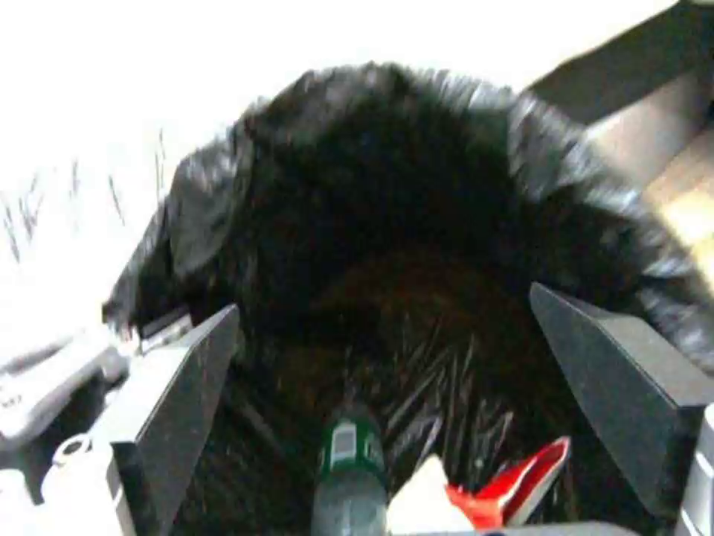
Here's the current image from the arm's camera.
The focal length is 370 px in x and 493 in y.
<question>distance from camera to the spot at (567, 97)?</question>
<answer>71 centimetres.</answer>
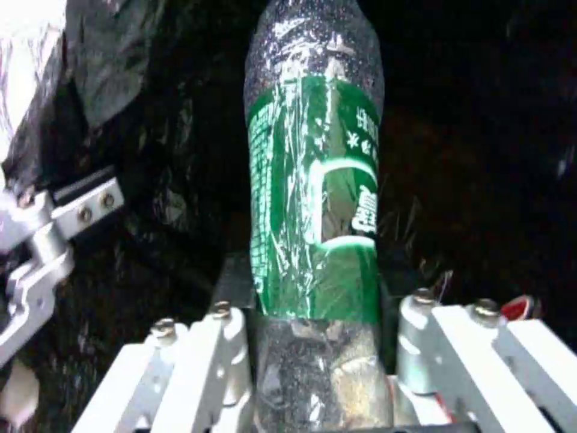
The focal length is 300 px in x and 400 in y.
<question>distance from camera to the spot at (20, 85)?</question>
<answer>37 centimetres.</answer>
